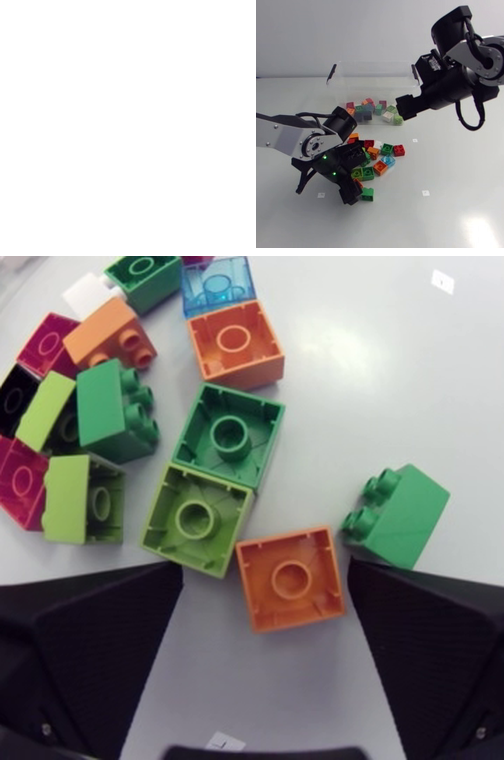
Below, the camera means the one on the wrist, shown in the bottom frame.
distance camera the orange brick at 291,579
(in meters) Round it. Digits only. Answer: 0.11
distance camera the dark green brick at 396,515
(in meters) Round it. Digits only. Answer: 0.09
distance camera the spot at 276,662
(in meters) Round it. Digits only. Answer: 0.12
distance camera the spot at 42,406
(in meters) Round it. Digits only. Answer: 0.10
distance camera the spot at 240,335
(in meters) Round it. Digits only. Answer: 0.11
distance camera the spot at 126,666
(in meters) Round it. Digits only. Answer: 0.07
